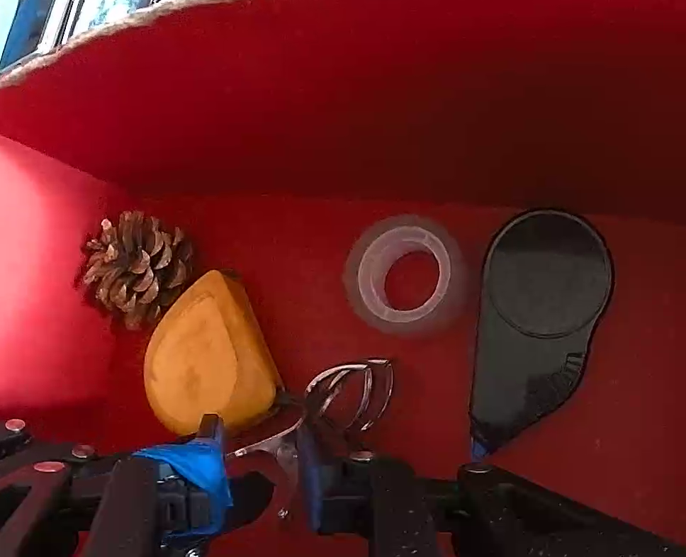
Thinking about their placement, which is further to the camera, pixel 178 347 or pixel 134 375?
pixel 134 375

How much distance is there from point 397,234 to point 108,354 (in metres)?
0.162

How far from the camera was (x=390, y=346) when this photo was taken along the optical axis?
0.188m

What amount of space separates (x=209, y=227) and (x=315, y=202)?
0.184ft

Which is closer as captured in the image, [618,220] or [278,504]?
[618,220]

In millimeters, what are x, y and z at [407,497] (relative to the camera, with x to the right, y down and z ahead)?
(11, 34, 79)

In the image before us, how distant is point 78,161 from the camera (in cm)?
21.2

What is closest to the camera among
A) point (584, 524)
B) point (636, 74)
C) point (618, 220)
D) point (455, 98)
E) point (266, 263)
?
point (584, 524)

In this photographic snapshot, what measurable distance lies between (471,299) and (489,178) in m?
0.041

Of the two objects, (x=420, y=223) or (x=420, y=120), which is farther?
(x=420, y=223)

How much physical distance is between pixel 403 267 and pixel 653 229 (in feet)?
0.297

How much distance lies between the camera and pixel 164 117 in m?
0.158

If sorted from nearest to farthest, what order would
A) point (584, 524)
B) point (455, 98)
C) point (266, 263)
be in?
point (584, 524) < point (455, 98) < point (266, 263)

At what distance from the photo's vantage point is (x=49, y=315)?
0.715 ft

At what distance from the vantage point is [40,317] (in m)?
0.213

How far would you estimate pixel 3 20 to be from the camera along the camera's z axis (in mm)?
404

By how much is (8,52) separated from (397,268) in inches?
17.86

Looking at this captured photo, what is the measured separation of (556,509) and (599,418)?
9.1 cm

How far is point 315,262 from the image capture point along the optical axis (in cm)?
20.9

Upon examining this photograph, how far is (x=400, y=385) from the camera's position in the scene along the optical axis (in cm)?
18.3

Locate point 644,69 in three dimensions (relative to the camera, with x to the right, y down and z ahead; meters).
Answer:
(0.062, -0.042, 0.088)

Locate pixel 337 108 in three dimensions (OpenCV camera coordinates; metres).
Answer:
(-0.001, -0.046, 0.138)

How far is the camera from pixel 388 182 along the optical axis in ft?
0.598
